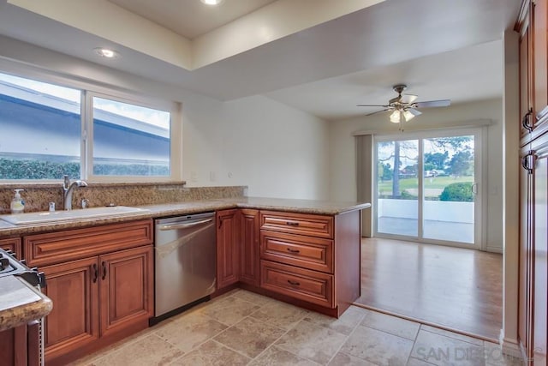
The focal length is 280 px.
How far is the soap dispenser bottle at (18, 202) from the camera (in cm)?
195.4
